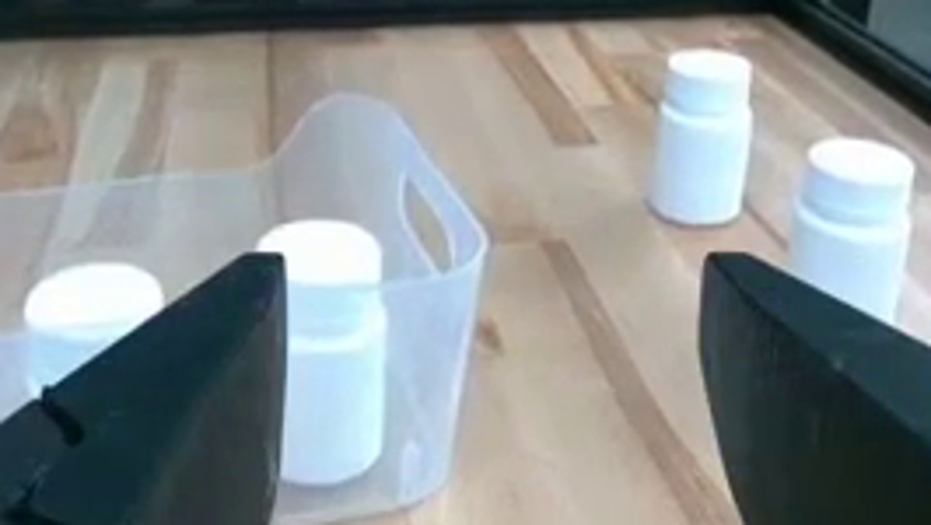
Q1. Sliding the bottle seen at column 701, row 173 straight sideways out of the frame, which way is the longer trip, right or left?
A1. left

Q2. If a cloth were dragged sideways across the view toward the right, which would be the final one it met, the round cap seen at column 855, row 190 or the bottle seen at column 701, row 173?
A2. the round cap

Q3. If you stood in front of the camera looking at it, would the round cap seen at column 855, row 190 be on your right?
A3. no

